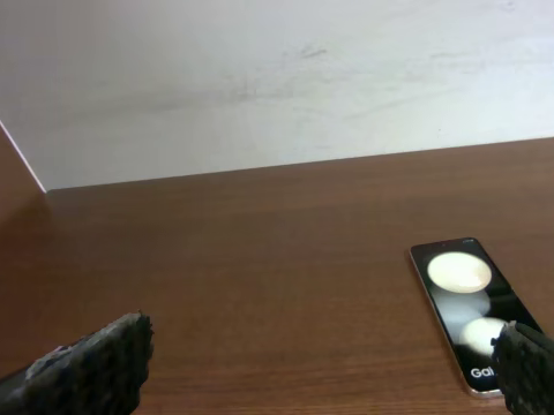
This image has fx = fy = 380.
Compute the lateral displacement of the phone near (477, 304) from the center of the fingertips. Measure in mm.
=> Right by 122 mm.
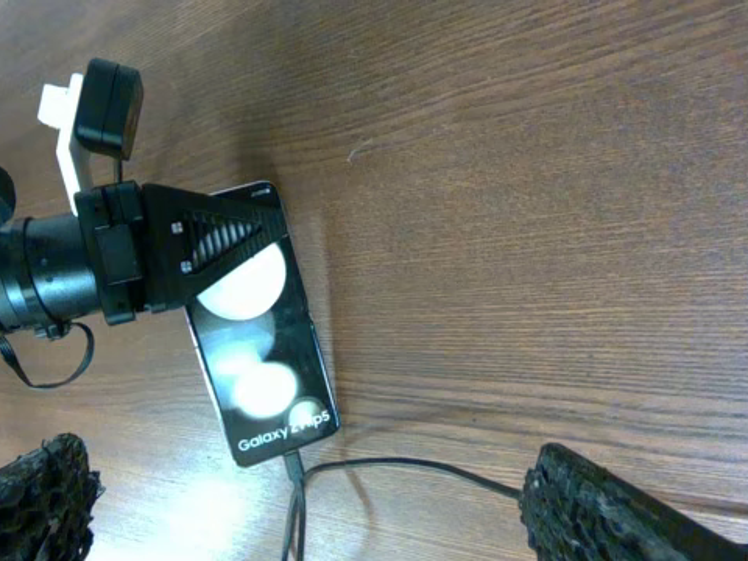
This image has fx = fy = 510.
Compute the lateral displacement of the phone near (251, 328) from the center of the fingertips. Measure in mm.
=> Left by 39 mm.
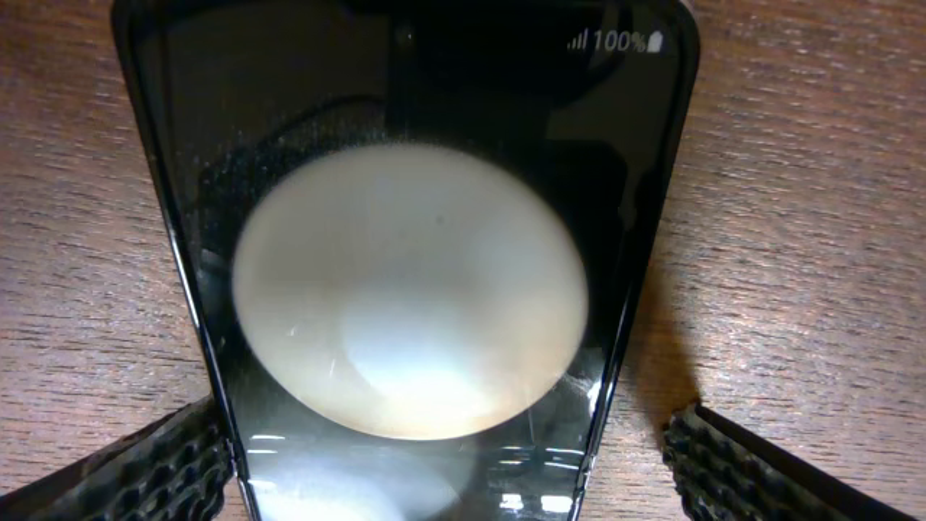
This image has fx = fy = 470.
Compute the lateral displacement of the phone near (538, 86) from the center of the fingertips. Measure in mm.
=> Right by 12 mm.
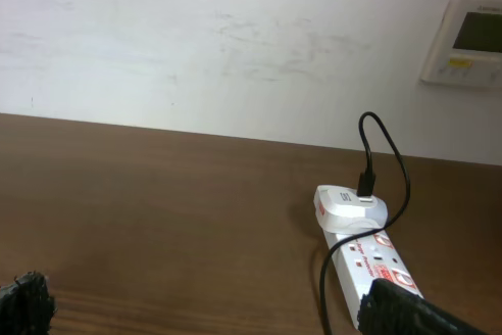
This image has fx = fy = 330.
Compute the lateral displacement of the white adapter near (350, 213) from the center of the fingertips. Measure in mm.
=> Right by 145 mm.
